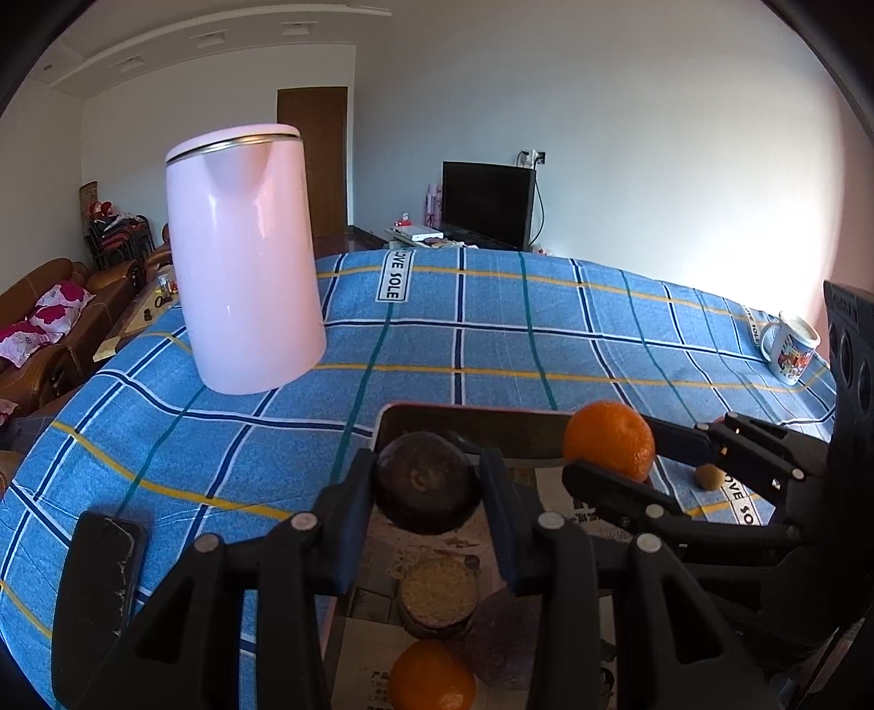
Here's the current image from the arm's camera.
Rotating the picture 90 degrees counterclockwise, which would sit farther left, the dark brown round fruit near (426,484) or the tall pink kettle near (238,208)?
=> The tall pink kettle.
If a visual-servo error is the dark brown round fruit near (426,484)'s pixel position minus the tall pink kettle near (238,208)'s, does the x part of that error point left or right?
=> Right.
Rotating the picture 90 degrees counterclockwise, which would sit farther right, the dark brown round fruit near (426,484) or the tall pink kettle near (238,208)?
=> The dark brown round fruit.
Which of the two gets the larger horizontal pixel coordinate, the small orange fruit near (608,435) or the dark brown round fruit near (426,484)?
=> The small orange fruit.
Suppose you set the dark brown round fruit near (426,484) and the tall pink kettle near (238,208) one over the other. Which one could be fully concealed beneath the other, the dark brown round fruit near (426,484) or the tall pink kettle near (238,208)?
=> The dark brown round fruit.
To line the tall pink kettle near (238,208) up vertically with the small orange fruit near (608,435) in the picture, must the tall pink kettle near (238,208) slide to the right?
=> Yes.
